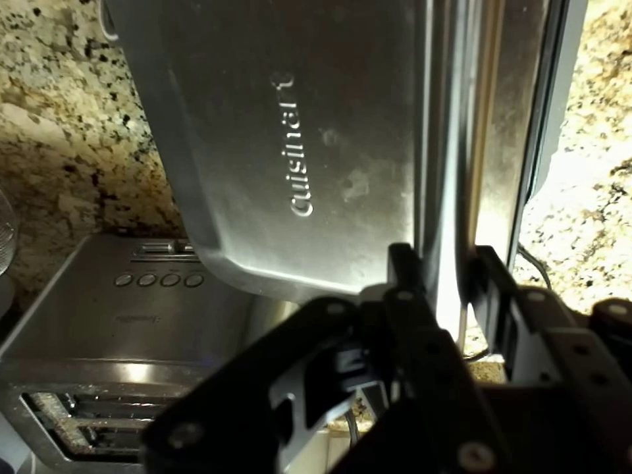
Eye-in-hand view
checking depth order, the point at (81, 116) or the bar handle @ (449, 141) nearer the camera? Reply in plain English. (Use N/A if it's out of view.)

Of the point at (81, 116) and the bar handle @ (449, 141), the lower depth value goes to the bar handle @ (449, 141).

Compare the depth of the point at (593, 401) and the point at (71, 385). Which is farther? Reply in plain English.

Between the point at (593, 401) and the point at (71, 385), the greater distance from the camera belongs to the point at (71, 385).

Which of these two is further from the camera: the point at (559, 326), the point at (141, 193)? Reply in plain English.

Seen from the camera, of the point at (559, 326) and the point at (141, 193) the further one is the point at (141, 193).

